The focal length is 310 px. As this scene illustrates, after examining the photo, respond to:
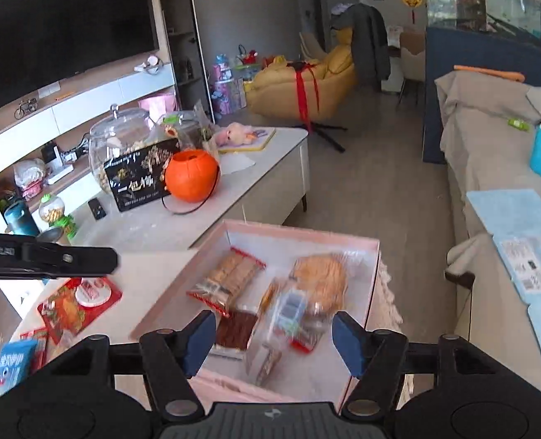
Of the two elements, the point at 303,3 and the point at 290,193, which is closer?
the point at 290,193

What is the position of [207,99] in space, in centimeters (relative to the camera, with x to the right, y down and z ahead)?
(-61.2, -119.0, 285.2)

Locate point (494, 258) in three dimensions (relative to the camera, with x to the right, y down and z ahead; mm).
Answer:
(447, 69, 495)

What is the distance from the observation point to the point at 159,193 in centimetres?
88.7

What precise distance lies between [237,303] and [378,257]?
16.7 cm

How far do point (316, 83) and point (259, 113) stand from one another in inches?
16.14

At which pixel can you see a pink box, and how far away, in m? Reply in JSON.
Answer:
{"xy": [169, 297], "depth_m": 0.305}

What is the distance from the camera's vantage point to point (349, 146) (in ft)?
7.00

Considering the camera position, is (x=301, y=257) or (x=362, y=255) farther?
(x=301, y=257)

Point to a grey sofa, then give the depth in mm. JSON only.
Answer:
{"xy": [488, 152], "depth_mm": 869}

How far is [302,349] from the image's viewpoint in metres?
0.29

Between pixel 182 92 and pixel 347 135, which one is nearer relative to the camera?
pixel 347 135

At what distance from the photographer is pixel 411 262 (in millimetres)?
1121

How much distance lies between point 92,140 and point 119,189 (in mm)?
212

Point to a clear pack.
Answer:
(285,325)

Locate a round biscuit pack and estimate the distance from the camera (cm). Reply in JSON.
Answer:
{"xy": [320, 280], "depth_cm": 30.3}

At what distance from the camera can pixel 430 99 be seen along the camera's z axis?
1.60 meters

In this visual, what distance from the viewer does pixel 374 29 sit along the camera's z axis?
1.52 m

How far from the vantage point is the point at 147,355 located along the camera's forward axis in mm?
73

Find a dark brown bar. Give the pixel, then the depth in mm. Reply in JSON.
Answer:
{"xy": [236, 330], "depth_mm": 319}

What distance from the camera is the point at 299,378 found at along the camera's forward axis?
0.865ft

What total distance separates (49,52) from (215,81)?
1959 millimetres

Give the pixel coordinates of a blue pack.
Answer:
(10, 365)
